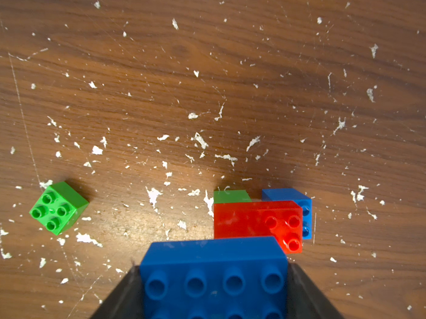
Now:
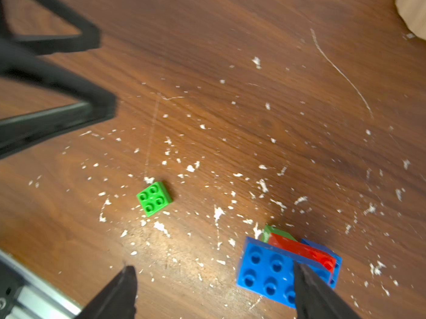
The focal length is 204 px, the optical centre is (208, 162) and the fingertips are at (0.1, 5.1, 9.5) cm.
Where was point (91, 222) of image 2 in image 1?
out of view
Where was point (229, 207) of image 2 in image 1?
[165, 183]
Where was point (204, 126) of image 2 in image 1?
[95, 84]
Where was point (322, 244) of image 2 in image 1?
[291, 188]
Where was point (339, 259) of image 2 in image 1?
[312, 201]
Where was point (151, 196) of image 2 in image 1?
[49, 208]
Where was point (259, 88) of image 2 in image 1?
out of view
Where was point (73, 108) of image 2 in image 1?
out of view
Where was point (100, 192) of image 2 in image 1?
out of view
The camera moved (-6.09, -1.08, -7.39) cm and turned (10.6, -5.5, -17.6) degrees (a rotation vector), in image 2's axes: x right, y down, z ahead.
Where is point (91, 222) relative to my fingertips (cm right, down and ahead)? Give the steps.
In image 1: out of view, so can't triangulate
Depth by eye ≈ 29.0 cm
Right of the camera ≈ -16.6 cm
Down from the camera ≈ 8.0 cm
From the fingertips = (right, down, depth) − fingertips = (-16.6, 8.0, 29.0) − (0.1, 5.1, 9.5) = (-16.7, 2.9, 19.5) cm
Between the fingers? no
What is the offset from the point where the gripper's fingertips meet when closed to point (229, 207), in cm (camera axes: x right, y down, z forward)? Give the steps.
In image 1: (165, 183)
Lens distortion: small
With the camera's turn undone = (165, 183) rotated by (-10.6, 5.5, 17.6) degrees = (174, 210)
Disparity in x = 174 − 229 = -55 px
Pixels from centre = 174 − 208 = -34 px
Depth = (focal length × move right − pixels from centre × move ahead) / disparity = (204 × (-6.09) − (-34) × (-7.39)) / (-55) = (-1242.36 − 251.26) / (-55) = -1493.62 / (-55) = 27.2 cm
Right of the camera ≈ 2.8 cm
Down from the camera ≈ 5.5 cm
From the fingertips = (right, down, depth) − fingertips = (2.8, 5.5, 27.2) − (0.1, 5.1, 9.5) = (2.7, 0.4, 17.7) cm
Between the fingers? no
